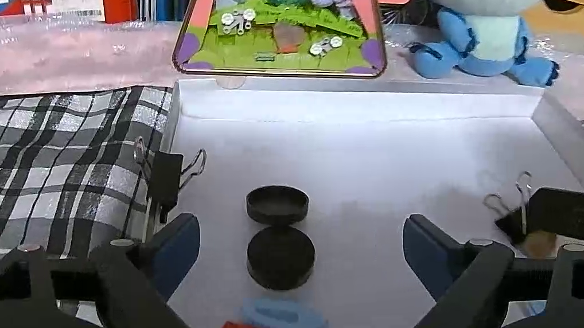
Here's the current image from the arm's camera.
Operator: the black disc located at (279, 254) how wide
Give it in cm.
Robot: 3.2 cm
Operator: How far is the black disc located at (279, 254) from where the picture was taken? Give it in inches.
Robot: 7.9 in
